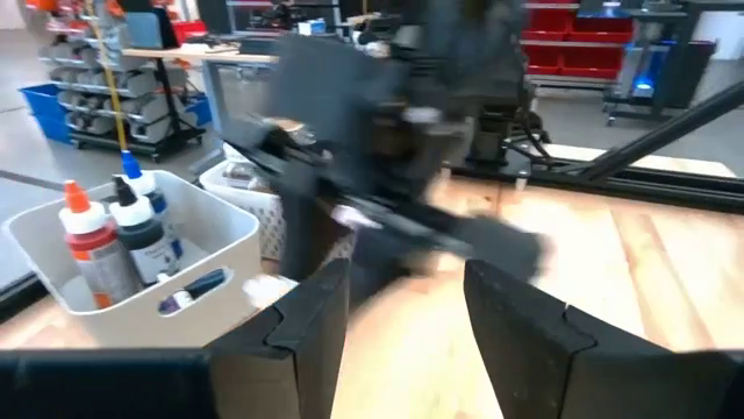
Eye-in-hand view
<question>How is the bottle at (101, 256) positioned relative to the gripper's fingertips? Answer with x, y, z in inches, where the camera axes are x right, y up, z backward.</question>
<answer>[-9.3, -0.7, -7.9]</answer>
